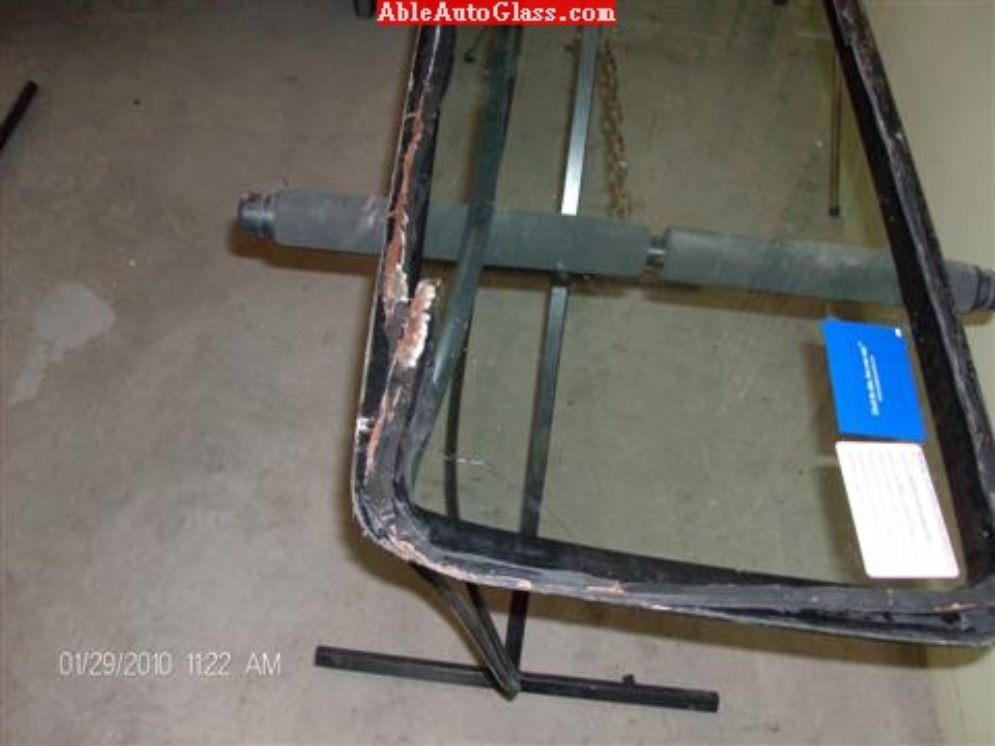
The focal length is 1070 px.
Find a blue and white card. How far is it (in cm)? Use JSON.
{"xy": [873, 382], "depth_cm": 101.4}
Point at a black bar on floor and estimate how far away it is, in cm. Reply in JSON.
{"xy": [527, 680], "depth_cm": 167.6}
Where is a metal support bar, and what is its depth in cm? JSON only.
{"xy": [554, 338], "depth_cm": 131.4}
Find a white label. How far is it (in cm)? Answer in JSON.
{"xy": [896, 510], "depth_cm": 92.8}
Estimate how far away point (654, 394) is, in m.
1.24
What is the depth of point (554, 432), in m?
1.22
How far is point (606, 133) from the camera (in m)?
1.49
